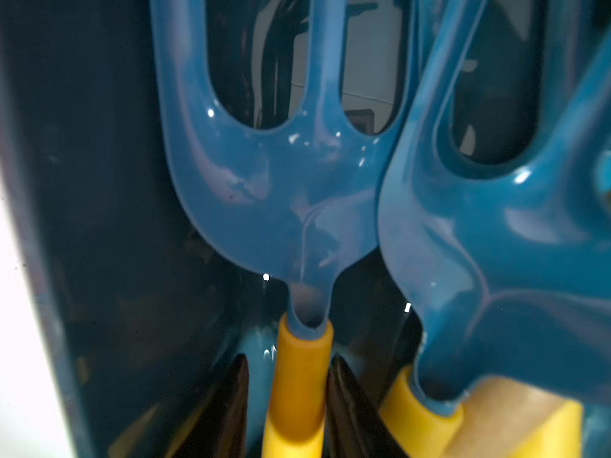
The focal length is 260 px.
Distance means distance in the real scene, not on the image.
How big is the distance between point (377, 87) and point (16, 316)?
212mm

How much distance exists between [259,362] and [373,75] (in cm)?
11.2

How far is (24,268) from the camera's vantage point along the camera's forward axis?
12.4 cm

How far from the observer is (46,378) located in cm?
14.5

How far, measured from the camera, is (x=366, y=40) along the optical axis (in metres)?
0.066

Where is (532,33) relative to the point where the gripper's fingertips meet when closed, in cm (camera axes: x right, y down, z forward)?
(5.8, -9.0, -3.5)

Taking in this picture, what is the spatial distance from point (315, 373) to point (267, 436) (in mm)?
29

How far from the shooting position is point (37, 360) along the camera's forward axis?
0.142m

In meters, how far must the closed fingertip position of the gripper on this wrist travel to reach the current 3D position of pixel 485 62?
0.104

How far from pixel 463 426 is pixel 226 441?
0.067 meters

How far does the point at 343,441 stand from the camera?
0.235 feet

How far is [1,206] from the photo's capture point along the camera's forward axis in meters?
0.115

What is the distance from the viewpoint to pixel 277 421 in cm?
8.5

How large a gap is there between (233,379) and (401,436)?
5.2 cm

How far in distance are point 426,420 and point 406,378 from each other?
0.010m

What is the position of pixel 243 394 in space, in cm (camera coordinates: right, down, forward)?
(-2.1, 5.0, 8.3)

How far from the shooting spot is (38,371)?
5.69 inches

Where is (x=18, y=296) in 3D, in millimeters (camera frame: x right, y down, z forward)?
(-159, 35, 130)

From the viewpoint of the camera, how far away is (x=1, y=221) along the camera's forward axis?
11.8 centimetres

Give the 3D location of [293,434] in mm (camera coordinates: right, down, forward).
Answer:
(-4, 62, 83)
